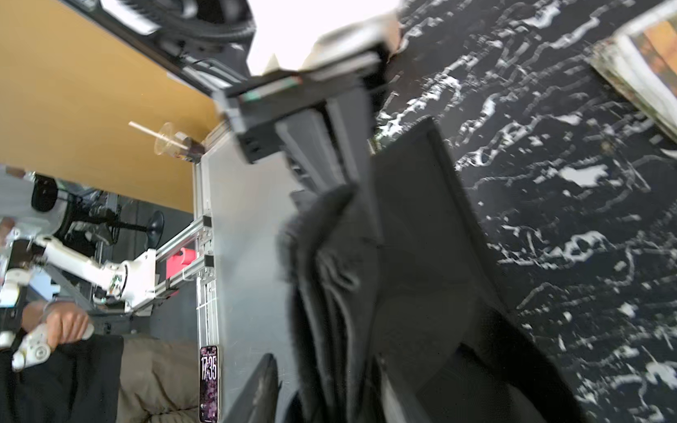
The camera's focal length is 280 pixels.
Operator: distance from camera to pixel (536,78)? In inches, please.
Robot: 16.1 in.
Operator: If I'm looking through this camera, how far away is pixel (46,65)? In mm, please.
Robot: 639 mm.
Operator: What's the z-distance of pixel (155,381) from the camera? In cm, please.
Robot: 77.4 cm.
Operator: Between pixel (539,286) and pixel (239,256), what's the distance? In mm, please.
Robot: 598 mm.
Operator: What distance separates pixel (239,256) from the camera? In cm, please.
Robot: 68.0 cm.
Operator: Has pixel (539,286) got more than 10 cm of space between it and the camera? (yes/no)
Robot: Yes.
